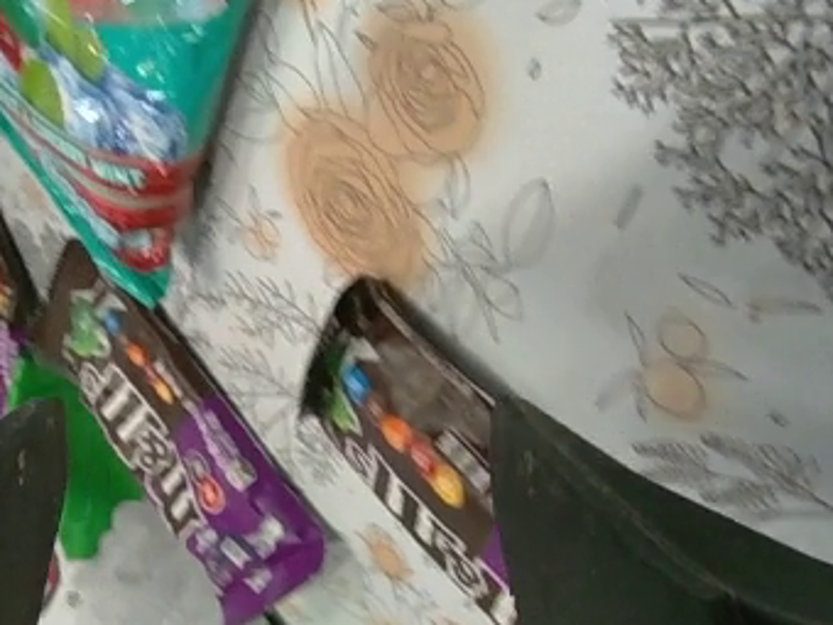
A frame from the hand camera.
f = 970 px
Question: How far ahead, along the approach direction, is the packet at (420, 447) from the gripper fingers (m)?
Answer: Looks like 0.024 meters.

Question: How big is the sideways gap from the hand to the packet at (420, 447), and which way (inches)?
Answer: Maybe 1.2 inches to the right.

